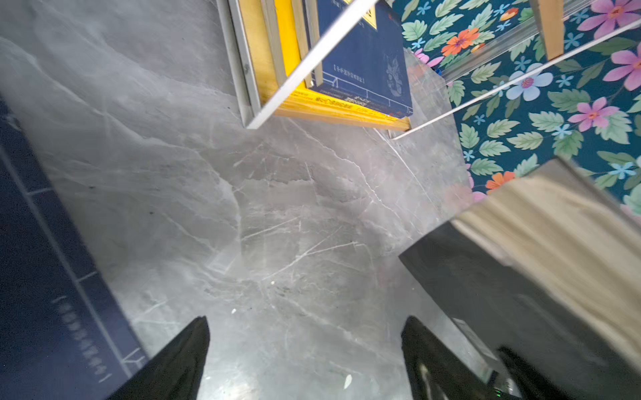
| the navy book at (x=364, y=65) in-plane fingertip correction | 65 mm to the right, 103 mm up |
| the navy book at (x=364, y=65) ahead of fingertips along the approach axis | 216 mm |
